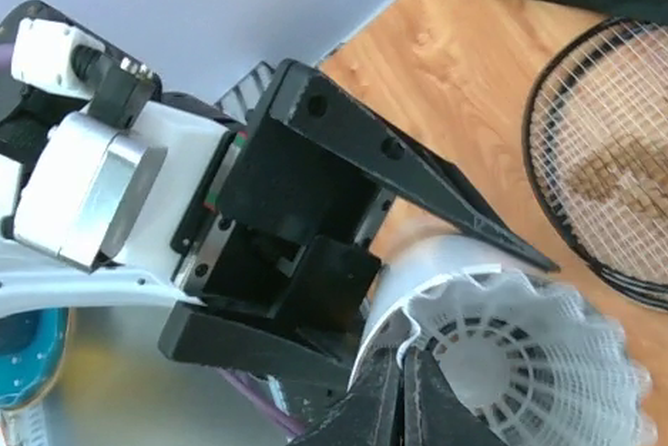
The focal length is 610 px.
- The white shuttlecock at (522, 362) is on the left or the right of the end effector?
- Right.
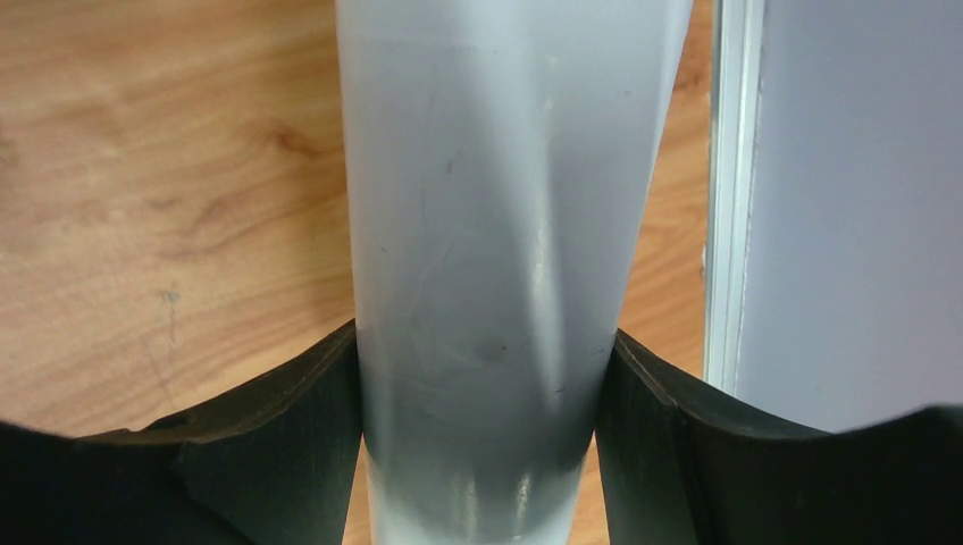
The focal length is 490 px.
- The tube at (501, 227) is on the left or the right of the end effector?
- Right.
